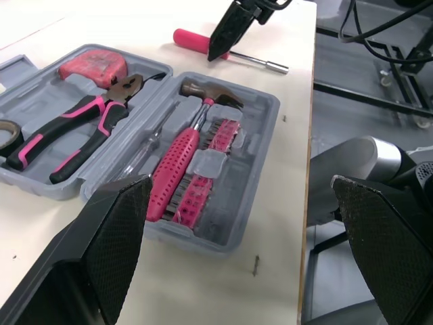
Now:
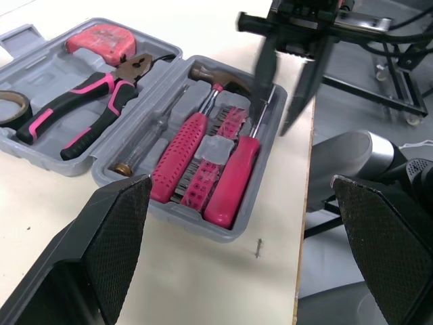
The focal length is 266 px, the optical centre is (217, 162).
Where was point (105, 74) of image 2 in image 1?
[95, 97]
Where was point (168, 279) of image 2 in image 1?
[159, 302]
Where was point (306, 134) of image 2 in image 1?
[303, 142]
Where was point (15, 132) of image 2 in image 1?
[5, 159]
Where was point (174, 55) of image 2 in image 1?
[164, 74]
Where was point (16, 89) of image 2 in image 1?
[9, 118]
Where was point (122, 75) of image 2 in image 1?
[113, 96]
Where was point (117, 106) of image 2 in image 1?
[107, 127]
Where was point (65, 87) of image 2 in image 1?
[56, 112]
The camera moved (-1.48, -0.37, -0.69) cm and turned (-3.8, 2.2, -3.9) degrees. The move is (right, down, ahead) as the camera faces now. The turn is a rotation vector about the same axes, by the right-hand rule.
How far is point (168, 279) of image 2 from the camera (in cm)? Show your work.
Same point in image 1: (159, 302)
Lens distortion: small
With the camera's turn undone = (159, 302) rotated by (3.8, -2.2, 3.9) degrees = (142, 277)
Disparity in x = 142 - 168 = -26 px
Pixels from centre = 142 - 217 = -75 px
Depth = (focal length * move right - pixels from centre * move ahead) / disparity = (266 * (-1.48) - (-75) * (-0.69)) / (-26) = (-393.68 - 51.75) / (-26) = -445.43 / (-26) = 17.1 cm
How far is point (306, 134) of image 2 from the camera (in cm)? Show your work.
Same point in image 1: (303, 142)
Lens distortion: small
With the camera's turn undone = (303, 142) rotated by (3.8, -2.2, 3.9) degrees = (294, 130)
Disparity in x = 294 - 306 = -12 px
Pixels from centre = 294 - 217 = 77 px
Depth = (focal length * move right - pixels from centre * move ahead) / disparity = (266 * (-1.48) - 77 * (-0.69)) / (-12) = (-393.68 - (-53.13)) / (-12) = -340.55 / (-12) = 28.4 cm
